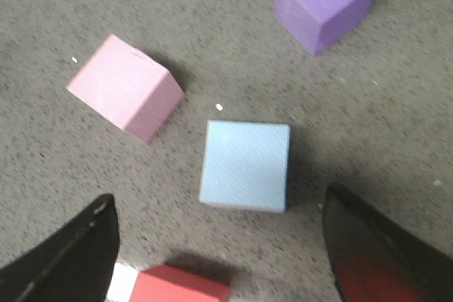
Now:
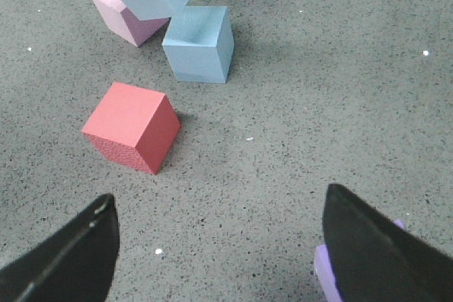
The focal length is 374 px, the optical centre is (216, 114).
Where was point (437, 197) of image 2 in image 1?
out of view
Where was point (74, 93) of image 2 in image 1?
hidden
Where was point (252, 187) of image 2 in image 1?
out of view
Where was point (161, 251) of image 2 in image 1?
out of view
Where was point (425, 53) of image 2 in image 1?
out of view
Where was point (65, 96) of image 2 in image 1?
hidden
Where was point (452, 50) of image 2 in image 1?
out of view
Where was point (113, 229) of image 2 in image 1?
on the gripper
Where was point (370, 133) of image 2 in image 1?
out of view
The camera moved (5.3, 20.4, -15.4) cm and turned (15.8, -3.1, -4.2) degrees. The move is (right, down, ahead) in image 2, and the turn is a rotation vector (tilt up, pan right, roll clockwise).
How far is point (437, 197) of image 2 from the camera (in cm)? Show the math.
Match in image 1: out of view, so can't triangulate
Estimated depth ≈ 32.3 cm
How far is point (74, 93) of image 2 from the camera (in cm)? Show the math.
Match in image 1: hidden, so can't triangulate
Estimated depth ≈ 46.2 cm
